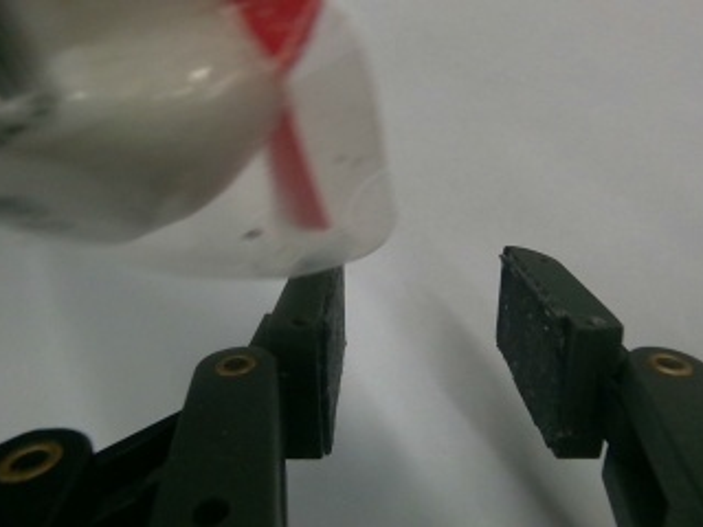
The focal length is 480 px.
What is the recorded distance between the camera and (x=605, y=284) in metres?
0.132

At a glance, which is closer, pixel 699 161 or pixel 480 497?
pixel 480 497

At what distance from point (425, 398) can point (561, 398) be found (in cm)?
6.3

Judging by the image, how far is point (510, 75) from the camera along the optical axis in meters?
0.188

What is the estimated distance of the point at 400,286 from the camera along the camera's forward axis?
15.1cm

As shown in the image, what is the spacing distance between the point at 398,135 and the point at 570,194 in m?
0.070

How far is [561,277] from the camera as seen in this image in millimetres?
83

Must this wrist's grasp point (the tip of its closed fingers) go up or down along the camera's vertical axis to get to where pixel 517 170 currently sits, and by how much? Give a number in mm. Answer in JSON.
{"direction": "up", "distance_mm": 39}

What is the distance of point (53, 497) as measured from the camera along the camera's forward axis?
0.054m

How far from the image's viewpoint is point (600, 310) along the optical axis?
0.071m

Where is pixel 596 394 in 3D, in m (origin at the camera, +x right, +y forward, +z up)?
(0.037, 0.070, -0.020)

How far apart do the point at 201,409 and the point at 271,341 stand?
1.5 cm

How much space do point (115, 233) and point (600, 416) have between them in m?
0.195

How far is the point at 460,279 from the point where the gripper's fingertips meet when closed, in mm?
39

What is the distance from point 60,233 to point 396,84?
159 mm

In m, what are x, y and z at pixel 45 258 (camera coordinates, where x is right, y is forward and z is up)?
(-0.128, 0.209, 0.002)

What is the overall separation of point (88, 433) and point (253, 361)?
11.6cm

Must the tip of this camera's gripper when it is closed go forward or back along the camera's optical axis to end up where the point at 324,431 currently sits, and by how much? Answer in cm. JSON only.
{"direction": "back", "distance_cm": 3.3}

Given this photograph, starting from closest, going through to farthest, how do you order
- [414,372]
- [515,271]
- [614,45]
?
[515,271] < [414,372] < [614,45]

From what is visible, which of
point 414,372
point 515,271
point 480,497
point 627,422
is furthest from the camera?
point 414,372

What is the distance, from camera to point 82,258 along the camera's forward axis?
202mm

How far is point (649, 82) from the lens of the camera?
0.166 metres

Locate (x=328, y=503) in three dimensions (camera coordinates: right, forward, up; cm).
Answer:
(-0.6, 12.4, -6.2)

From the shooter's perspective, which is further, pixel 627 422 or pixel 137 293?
pixel 137 293

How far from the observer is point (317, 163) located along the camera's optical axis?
192 millimetres

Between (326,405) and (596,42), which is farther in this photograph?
(596,42)

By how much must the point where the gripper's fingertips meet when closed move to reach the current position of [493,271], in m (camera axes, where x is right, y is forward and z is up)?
(0.027, 0.033, 0.004)
